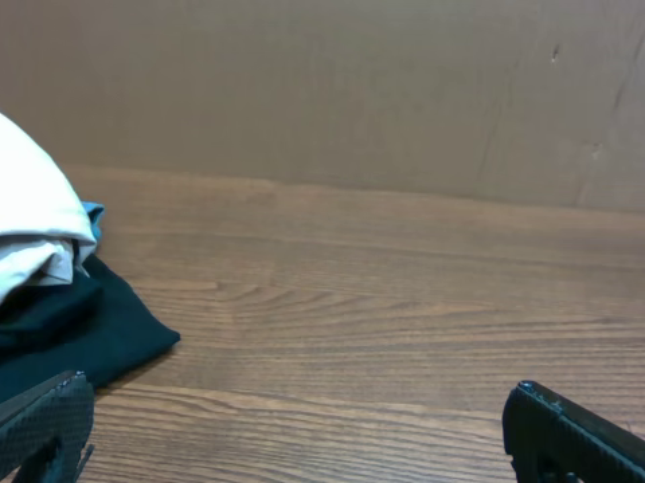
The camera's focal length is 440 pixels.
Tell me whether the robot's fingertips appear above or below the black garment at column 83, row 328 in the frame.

Below.

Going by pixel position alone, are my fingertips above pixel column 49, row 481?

Yes.

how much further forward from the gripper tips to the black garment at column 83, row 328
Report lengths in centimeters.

16.6 centimetres.

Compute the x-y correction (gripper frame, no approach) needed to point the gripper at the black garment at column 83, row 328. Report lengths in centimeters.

14.7 centimetres left, 10.8 centimetres down.

